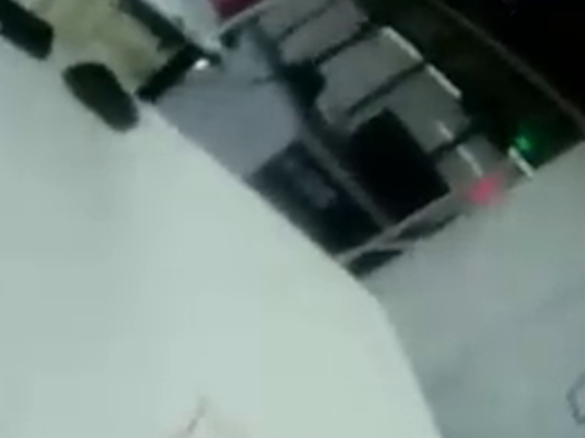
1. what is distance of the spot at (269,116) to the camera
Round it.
2.29 m
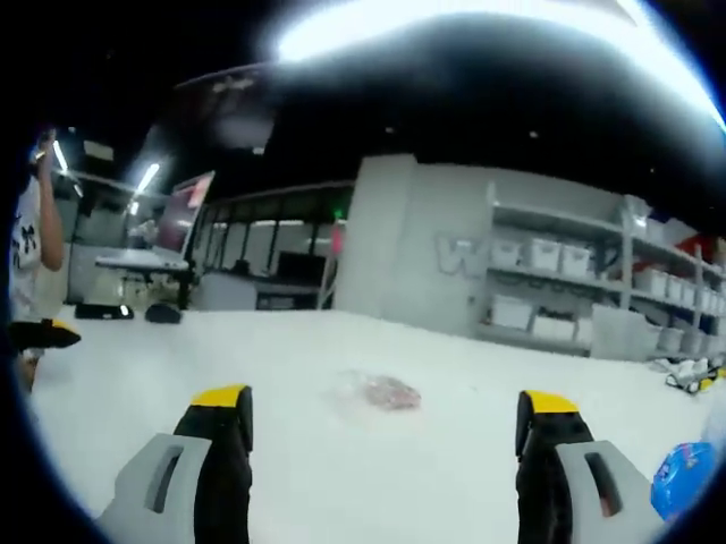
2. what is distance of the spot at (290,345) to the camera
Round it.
0.50 m
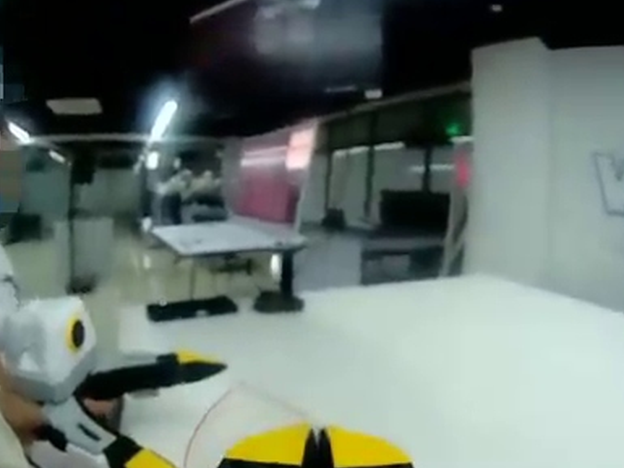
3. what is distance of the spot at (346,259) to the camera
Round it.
2.43 m
